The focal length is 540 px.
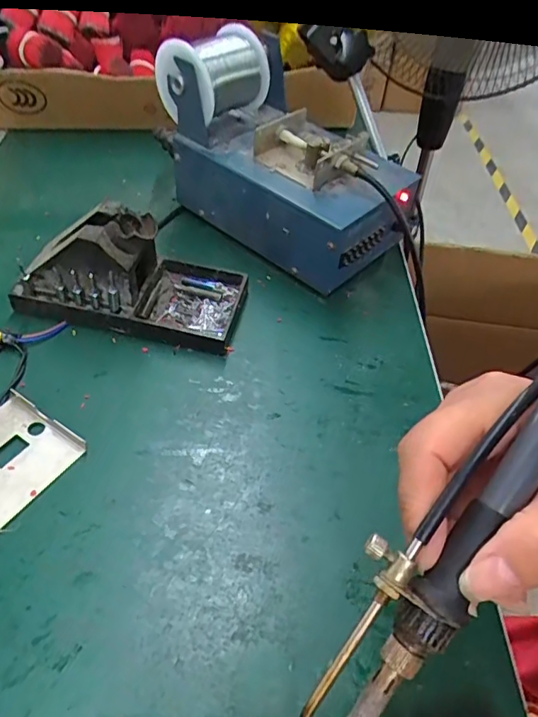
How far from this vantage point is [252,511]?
12.24 inches

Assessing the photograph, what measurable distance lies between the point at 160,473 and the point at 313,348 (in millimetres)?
151

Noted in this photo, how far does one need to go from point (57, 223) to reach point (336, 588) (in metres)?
0.398

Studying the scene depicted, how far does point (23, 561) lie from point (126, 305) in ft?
0.606

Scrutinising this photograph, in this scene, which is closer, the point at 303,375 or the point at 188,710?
the point at 188,710

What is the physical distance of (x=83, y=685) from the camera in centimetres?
24.7

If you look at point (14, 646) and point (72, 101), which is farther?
point (72, 101)

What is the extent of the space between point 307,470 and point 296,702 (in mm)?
123

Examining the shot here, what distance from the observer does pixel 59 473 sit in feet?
1.040

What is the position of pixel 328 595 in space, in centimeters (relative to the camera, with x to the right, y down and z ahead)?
(3.2, 12.6, 28.3)

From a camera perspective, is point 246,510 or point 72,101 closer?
point 246,510

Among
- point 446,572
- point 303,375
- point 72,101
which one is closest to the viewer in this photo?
point 446,572

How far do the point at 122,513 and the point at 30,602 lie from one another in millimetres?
62

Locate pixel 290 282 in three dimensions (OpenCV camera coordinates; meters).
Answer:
(0.019, -0.065, 0.460)

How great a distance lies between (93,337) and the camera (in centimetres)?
39.6

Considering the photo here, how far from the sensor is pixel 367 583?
0.287 metres

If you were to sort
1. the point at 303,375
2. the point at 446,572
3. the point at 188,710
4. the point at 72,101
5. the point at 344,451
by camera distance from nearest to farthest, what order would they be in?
the point at 446,572, the point at 188,710, the point at 344,451, the point at 303,375, the point at 72,101

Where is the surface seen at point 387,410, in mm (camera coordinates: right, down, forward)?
(82, 36, 369)

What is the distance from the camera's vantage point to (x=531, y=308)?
914 mm

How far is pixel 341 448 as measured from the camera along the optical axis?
346 millimetres

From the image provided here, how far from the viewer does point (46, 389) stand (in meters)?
0.357

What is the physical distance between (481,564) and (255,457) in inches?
7.08

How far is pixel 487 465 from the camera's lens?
0.188m
